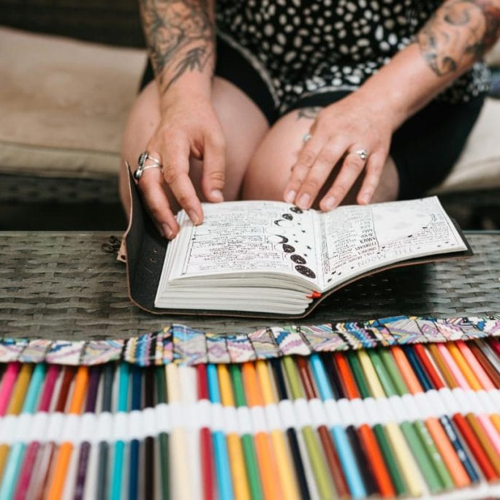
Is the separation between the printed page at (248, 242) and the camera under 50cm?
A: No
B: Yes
A
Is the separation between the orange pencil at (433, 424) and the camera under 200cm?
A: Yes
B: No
A
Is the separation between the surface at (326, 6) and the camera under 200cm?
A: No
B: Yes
B
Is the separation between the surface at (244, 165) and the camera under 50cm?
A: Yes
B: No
B
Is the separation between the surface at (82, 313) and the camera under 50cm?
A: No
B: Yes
A
